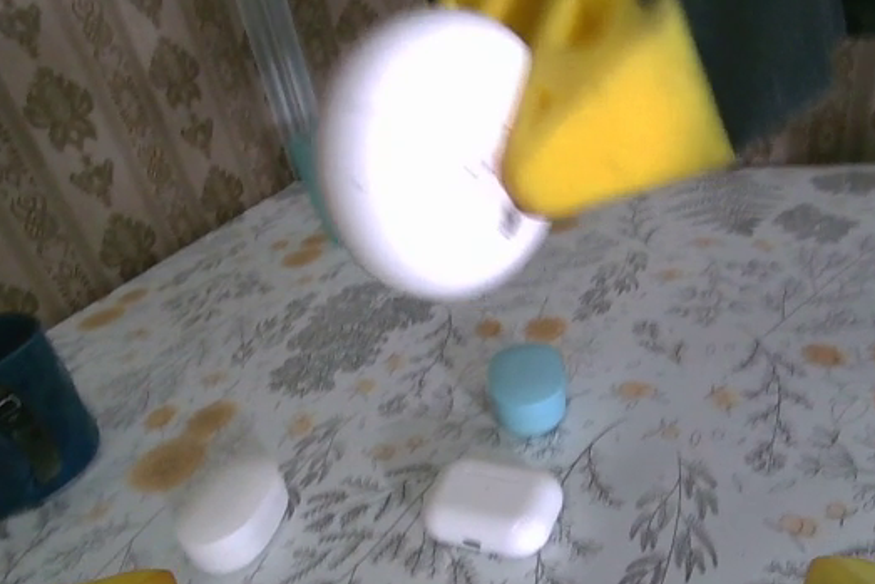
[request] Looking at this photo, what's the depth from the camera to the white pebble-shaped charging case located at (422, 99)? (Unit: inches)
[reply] about 4.0 in
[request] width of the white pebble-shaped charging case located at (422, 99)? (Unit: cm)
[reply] about 3.1 cm
